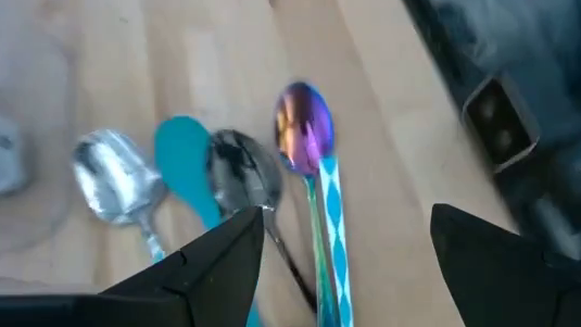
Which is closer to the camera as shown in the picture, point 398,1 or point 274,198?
point 274,198

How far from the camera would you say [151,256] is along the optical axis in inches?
8.21

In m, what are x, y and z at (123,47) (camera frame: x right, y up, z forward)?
(-0.121, 0.085, 0.260)

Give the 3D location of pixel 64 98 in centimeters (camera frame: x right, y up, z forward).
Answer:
(-15.6, 4.5, 25.1)

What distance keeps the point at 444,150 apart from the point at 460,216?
0.13 metres

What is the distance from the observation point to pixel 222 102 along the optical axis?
23.6 cm

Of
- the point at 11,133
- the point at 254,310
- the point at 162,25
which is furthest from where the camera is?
the point at 162,25

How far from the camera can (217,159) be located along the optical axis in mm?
207

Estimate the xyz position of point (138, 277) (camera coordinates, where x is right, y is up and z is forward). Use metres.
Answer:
(-0.027, -0.021, 0.066)

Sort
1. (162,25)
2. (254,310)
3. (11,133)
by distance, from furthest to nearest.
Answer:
1. (162,25)
2. (11,133)
3. (254,310)

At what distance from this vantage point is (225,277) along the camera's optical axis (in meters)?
0.07

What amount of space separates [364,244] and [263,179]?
6.8cm

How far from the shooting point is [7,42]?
27.3cm

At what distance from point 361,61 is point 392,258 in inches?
5.09

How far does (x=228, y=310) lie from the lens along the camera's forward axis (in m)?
0.08

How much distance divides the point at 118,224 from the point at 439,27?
0.24 metres

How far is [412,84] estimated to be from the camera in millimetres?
225

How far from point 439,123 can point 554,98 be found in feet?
0.21

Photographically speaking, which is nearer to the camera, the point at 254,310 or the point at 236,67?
the point at 254,310

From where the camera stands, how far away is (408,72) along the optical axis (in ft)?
0.75

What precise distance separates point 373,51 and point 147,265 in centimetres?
19.5

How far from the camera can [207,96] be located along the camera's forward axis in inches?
9.41

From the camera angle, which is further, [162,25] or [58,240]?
[162,25]
